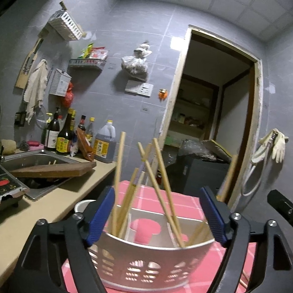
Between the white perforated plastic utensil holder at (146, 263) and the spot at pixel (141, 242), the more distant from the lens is the spot at pixel (141, 242).
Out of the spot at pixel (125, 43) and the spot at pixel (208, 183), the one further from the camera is the spot at pixel (208, 183).
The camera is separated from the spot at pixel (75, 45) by 70 centimetres.
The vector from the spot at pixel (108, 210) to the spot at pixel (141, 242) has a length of 21 centimetres.
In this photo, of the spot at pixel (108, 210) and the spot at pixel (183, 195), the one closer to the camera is the spot at pixel (108, 210).
